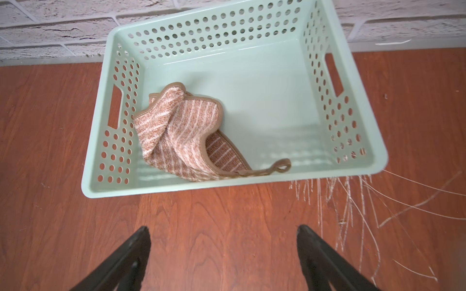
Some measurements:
Robot, is the mint-green basket near (272, 107) under 13 cm from your finger tips? (Y/N)
Answer: N
How far ahead, along the approach direction, is the cloth near (176, 133) from the gripper fingers? (in centimetres) Leave out the unit.
Answer: 16.8
I need to line up with the cloth near (176, 133). How far sideways? (in centimetres)
Answer: 7.9 to the left
